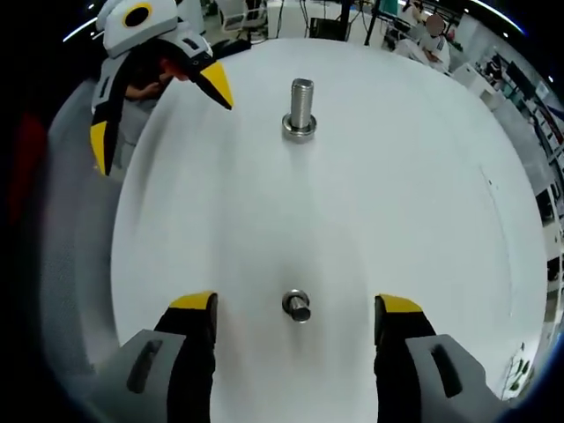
Operator: Which is farther away in this picture, pixel x=405, y=100 or the large bolt at x=300, y=109?
Robot: pixel x=405, y=100
Operator: Which is farther away in this picture, pixel x=403, y=264 or pixel x=423, y=171?
Robot: pixel x=423, y=171
Operator: Which is farther away in this picture, pixel x=372, y=171 or pixel x=174, y=266?
Robot: pixel x=372, y=171
Operator: Find out if pixel x=332, y=190 is farther than 0.09 meters from the camera
Robot: yes
Operator: Need depth of pixel x=132, y=270 from the camera. Use metres. Digits only.
Robot: 0.140
Operator: Give an estimate of the distance between pixel x=423, y=171 and the large bolt at x=300, y=109. Use metres. Digits only.
Robot: 0.164
